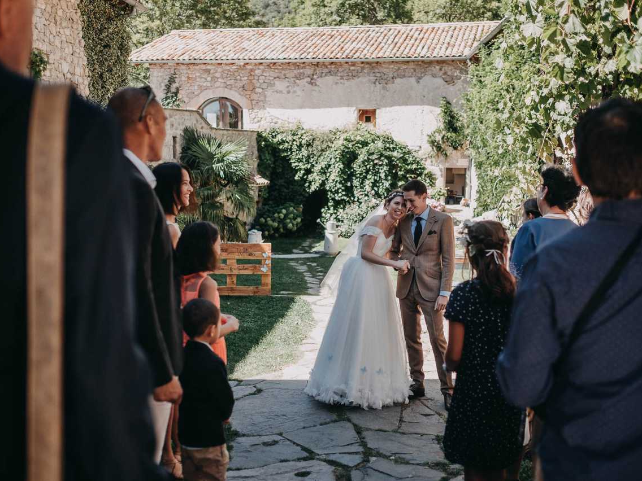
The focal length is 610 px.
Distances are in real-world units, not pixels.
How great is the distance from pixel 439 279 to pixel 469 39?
16.8 meters

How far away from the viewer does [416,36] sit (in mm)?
21208

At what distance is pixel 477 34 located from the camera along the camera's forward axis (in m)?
20.6

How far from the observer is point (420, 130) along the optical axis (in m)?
20.0

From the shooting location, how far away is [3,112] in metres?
1.01

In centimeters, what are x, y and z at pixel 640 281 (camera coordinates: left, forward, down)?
(-88, 166, 11)

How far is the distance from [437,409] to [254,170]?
570 inches

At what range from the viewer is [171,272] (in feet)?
8.06

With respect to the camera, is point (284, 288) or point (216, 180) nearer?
point (284, 288)

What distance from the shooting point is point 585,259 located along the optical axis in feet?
5.58

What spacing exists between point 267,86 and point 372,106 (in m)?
3.66

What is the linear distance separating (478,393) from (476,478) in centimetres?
41

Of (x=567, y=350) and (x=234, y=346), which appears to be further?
(x=234, y=346)

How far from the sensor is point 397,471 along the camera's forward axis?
3.95 m

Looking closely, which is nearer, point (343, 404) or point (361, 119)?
point (343, 404)

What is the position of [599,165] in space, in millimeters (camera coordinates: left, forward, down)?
(-813, 1767, -218)

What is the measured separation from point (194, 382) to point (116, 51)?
11.1 m

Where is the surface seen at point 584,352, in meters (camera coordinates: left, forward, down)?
(-0.74, 1.70, 0.32)

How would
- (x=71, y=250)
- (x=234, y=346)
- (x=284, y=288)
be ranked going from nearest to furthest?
(x=71, y=250) → (x=234, y=346) → (x=284, y=288)

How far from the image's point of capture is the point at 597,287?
5.49 feet

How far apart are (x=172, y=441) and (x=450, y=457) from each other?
1973 mm

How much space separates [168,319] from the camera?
243 centimetres

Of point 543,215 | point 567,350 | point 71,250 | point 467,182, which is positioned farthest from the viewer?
point 467,182
